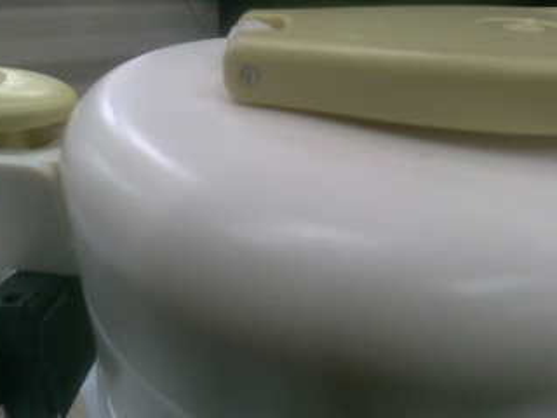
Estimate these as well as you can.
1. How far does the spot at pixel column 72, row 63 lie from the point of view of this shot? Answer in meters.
1.176 m.
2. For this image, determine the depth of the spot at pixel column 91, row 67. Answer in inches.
47.7 in.
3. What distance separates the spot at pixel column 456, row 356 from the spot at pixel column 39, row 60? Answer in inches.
55.3 in.
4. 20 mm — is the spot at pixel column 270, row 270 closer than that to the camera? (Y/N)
N.
